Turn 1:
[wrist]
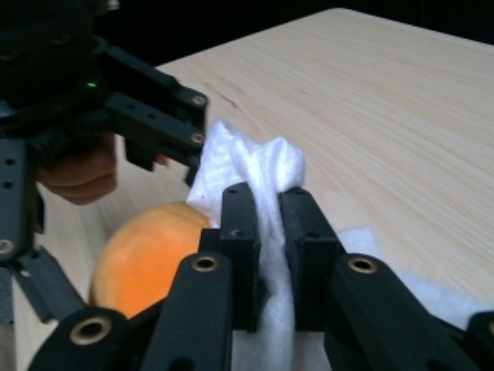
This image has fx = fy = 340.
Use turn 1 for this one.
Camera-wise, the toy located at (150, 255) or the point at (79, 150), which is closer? the toy located at (150, 255)
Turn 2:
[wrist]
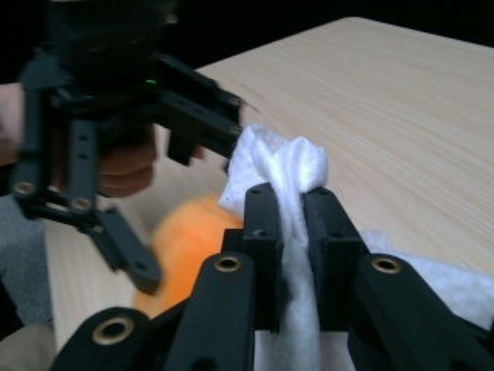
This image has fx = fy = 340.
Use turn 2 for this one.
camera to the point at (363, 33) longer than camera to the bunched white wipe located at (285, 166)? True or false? true
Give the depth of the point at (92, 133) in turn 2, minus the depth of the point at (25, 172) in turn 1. 31 millimeters
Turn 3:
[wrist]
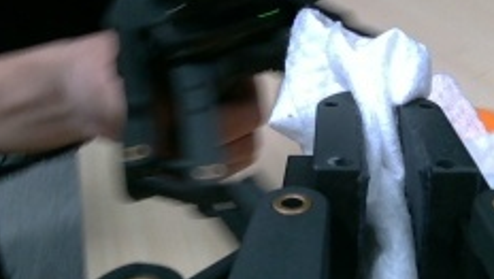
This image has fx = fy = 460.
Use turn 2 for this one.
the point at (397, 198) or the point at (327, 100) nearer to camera the point at (397, 198)
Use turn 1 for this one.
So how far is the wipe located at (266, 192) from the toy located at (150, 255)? 43 millimeters
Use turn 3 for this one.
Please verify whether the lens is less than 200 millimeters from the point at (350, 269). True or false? true
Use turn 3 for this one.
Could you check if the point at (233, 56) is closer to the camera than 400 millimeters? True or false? true
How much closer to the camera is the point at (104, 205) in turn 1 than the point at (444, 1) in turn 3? 182 millimeters
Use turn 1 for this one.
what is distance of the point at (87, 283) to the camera 237 millimeters
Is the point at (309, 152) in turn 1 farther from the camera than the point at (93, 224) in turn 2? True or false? true
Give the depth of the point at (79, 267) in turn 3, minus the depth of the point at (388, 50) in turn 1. 822 millimeters
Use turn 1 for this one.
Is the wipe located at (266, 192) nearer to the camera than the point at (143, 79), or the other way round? the wipe located at (266, 192)
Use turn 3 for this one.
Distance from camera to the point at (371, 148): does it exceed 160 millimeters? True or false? false
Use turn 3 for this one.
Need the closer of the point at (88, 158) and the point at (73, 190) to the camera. the point at (88, 158)
